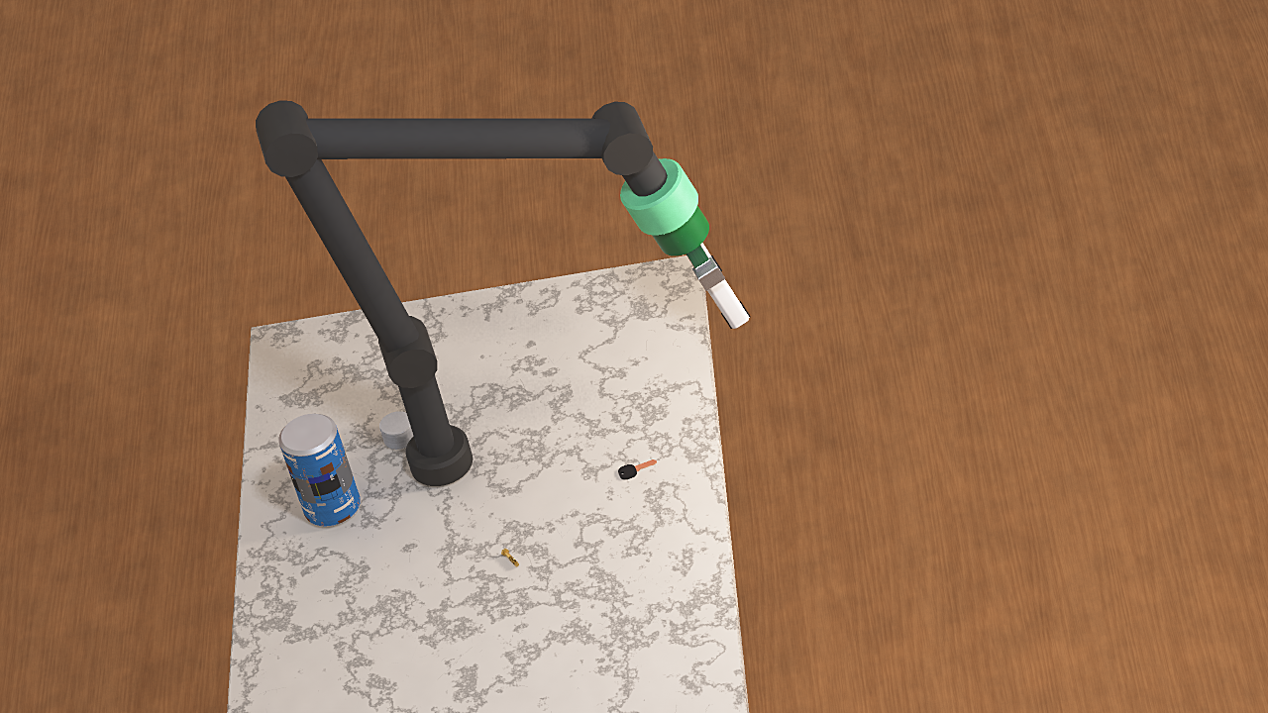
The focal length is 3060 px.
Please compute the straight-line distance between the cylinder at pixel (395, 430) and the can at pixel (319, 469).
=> 0.15 m
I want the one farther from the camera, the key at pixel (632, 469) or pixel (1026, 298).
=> pixel (1026, 298)
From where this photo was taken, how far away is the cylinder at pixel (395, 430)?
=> 3.52 m
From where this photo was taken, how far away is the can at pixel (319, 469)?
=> 3.39 m
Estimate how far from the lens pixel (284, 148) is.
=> 3.12 m
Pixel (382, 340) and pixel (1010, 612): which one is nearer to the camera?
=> pixel (382, 340)
